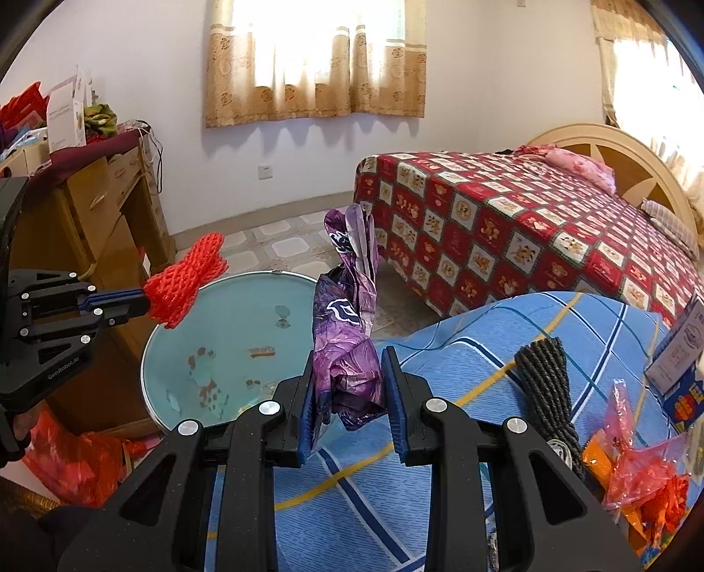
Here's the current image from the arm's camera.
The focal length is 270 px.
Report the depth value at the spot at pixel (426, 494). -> 0.122 metres
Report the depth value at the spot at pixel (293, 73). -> 1.150 metres
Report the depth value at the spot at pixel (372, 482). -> 0.133 metres
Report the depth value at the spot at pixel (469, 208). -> 0.634 metres
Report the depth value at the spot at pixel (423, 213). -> 0.794 metres
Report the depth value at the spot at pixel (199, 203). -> 1.407 metres
